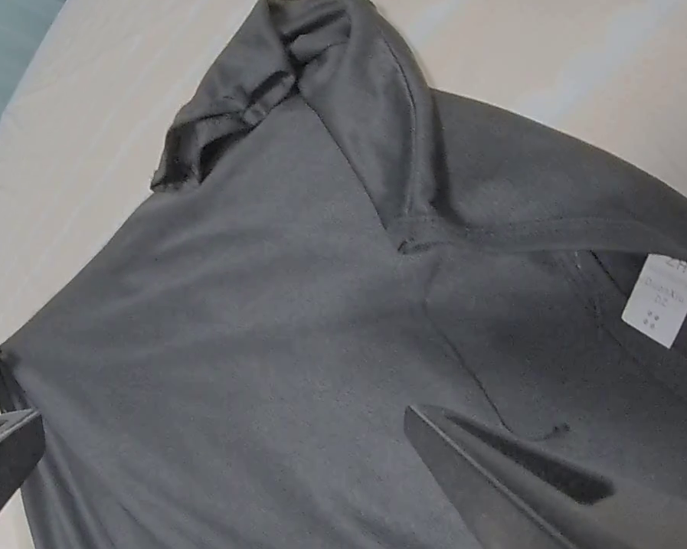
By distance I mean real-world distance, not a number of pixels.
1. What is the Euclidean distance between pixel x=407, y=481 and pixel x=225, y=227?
168 mm.
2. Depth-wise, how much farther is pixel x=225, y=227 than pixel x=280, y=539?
56 mm.
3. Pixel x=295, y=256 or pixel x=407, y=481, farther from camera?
Pixel x=295, y=256.
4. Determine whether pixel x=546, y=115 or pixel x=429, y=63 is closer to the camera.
Pixel x=546, y=115.
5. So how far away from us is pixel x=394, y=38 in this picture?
178 mm.
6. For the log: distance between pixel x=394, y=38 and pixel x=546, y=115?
80 mm.
